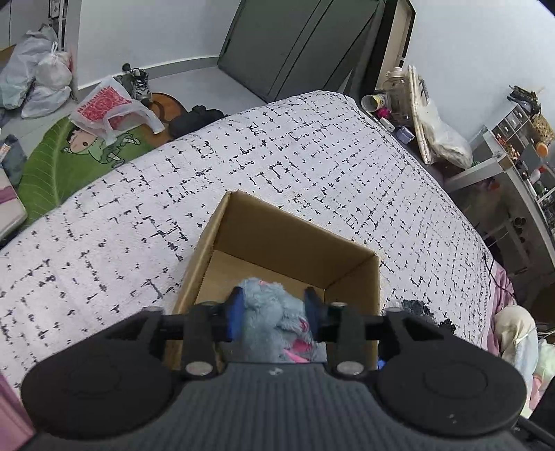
**between the open brown cardboard box at (278, 243) and the point at (286, 321) which is further from camera
Answer in JSON.**
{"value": "open brown cardboard box at (278, 243)"}

**between the point at (299, 54) and the point at (283, 270) which is further from camera
Answer in JSON.**
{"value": "point at (299, 54)"}

**between the point at (370, 221) and the point at (455, 93) which is further from camera
Answer in JSON.**
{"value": "point at (455, 93)"}

**How far apart, point to point, are the point at (286, 321) and the point at (455, 93) (metres)? Answer in JSON.**
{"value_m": 1.176}

**How far away from the viewer does the point at (201, 116) sit (metres)? Answer in JSON.**
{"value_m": 0.985}

**Say how far the point at (190, 109) is from the open brown cardboard box at (278, 243). Answer in metres. Answer in JSON.**
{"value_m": 1.131}

**What is the depth value of the point at (190, 109) (metres)? Answer in JSON.**
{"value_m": 1.115}

